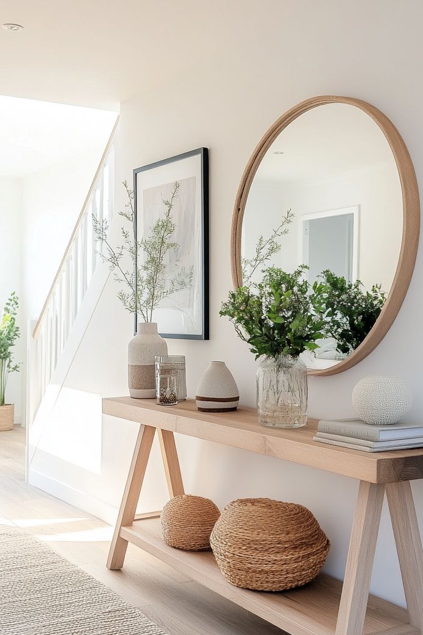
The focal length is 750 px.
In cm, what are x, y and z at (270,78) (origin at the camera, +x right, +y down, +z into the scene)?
(24, -97, 306)

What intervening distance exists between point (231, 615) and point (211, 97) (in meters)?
2.22

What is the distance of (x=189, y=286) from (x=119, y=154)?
1155 millimetres

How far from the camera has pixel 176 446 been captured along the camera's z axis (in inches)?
146

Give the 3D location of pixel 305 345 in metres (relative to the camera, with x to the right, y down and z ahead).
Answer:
(0.31, 0.09, 2.52)

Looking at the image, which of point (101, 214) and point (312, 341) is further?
point (101, 214)

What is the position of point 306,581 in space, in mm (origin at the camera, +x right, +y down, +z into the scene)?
(316, 872, 2475)

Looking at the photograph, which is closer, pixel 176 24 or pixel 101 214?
pixel 176 24

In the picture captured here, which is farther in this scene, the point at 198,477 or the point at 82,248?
the point at 82,248

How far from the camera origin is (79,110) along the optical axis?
5310 mm

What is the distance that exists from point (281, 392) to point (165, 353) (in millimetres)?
1026

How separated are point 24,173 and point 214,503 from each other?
528 centimetres

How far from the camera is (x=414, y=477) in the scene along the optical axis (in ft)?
6.71

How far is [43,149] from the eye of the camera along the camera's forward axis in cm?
657

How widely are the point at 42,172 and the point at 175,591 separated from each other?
5320 mm

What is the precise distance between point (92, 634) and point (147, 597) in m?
0.43

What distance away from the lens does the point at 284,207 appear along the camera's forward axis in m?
2.90

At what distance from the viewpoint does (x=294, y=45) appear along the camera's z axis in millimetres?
2937

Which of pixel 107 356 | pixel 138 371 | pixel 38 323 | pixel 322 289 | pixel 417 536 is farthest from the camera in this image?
pixel 38 323

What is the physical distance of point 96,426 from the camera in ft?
14.5

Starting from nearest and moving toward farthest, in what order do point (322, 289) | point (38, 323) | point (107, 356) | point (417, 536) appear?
point (417, 536) < point (322, 289) < point (107, 356) < point (38, 323)

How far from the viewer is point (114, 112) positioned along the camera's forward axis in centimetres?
544

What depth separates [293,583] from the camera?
2.45m
